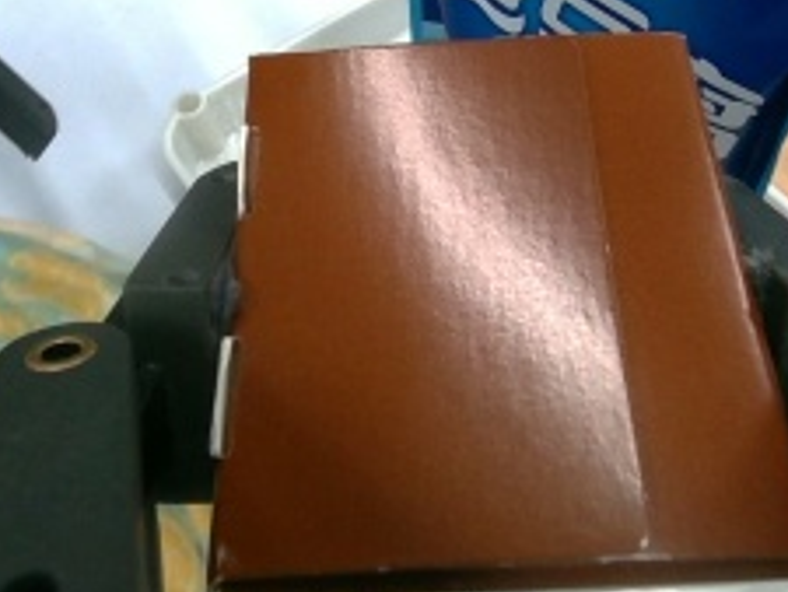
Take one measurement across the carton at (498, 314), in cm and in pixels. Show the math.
Physical size ≈ 5.2 cm
Endpoints: (237, 325), (755, 305)
Size in the image = √((755 - 237)² + (325 - 305)²) = 518 px
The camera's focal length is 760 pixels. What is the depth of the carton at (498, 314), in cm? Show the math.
Distance = focal length × physical size / size in the image = 760 × 5.2 / 518 = 7.6 cm
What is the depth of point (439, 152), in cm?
8.6
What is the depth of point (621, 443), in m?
0.070
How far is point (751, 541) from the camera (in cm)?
6.6
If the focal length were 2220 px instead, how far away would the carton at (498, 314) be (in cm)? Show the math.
Distance = focal length × physical size / size in the image = 2220 × 5.2 / 518 = 22.3 cm
